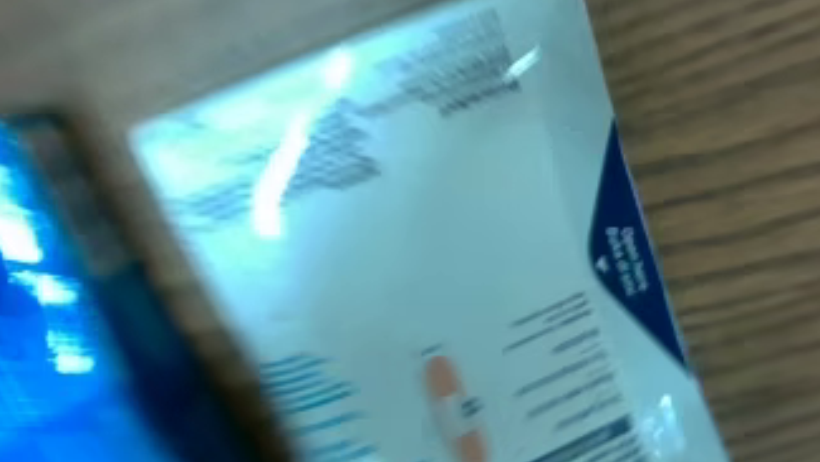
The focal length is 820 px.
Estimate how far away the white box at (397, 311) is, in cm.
15.0
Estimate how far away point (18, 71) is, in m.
0.177
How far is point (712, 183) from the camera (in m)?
0.185
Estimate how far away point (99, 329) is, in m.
0.159
